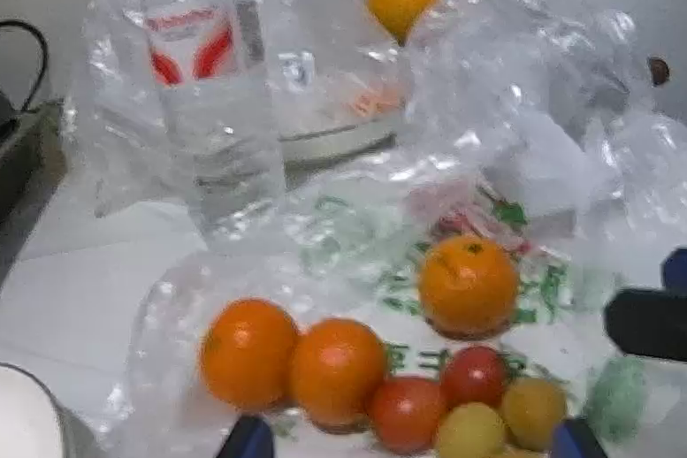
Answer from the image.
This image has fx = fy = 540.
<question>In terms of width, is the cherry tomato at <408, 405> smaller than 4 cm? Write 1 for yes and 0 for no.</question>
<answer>1</answer>
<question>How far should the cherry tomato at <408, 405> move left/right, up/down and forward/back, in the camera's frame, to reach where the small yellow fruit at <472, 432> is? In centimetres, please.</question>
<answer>2.1 cm right / 0.7 cm down / 1.1 cm back.</answer>
